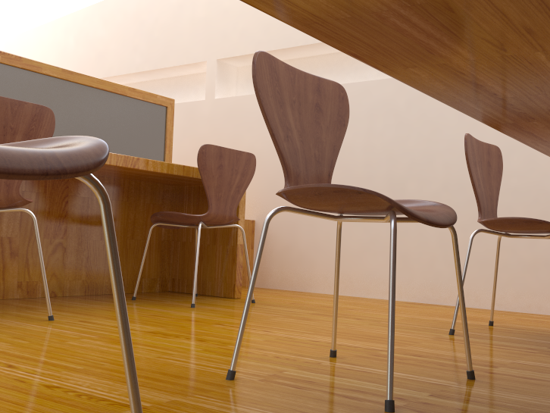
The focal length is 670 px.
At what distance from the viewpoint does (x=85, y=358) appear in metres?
1.52

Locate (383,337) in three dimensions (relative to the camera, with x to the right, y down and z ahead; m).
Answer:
(0.34, 0.41, 2.10)

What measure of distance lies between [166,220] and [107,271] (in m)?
0.43

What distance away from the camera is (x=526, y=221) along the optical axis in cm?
215

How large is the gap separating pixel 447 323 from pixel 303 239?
1.51 m

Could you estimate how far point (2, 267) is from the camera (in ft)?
9.04

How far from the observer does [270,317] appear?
254 centimetres

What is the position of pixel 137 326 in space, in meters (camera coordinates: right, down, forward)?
(-0.43, 0.38, 2.10)

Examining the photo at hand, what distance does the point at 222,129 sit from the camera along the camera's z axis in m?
4.40

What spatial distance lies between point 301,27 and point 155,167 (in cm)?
204

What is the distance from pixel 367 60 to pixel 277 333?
1.27 meters

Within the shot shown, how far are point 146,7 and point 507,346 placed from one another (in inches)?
149

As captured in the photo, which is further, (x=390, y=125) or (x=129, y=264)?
(x=390, y=125)

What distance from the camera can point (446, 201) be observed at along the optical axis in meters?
3.46

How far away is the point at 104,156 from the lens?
2.25 feet

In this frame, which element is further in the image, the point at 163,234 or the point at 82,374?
the point at 163,234

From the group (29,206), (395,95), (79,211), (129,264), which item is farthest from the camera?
(395,95)

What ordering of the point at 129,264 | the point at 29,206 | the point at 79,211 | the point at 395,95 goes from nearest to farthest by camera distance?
1. the point at 29,206
2. the point at 79,211
3. the point at 129,264
4. the point at 395,95

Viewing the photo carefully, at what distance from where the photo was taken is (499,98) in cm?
120

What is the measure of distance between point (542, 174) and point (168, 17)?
9.20 ft

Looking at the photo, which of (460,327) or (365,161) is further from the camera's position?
(365,161)

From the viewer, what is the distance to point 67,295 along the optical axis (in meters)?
3.01

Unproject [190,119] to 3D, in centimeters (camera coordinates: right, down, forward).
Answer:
(-57, -59, 457)
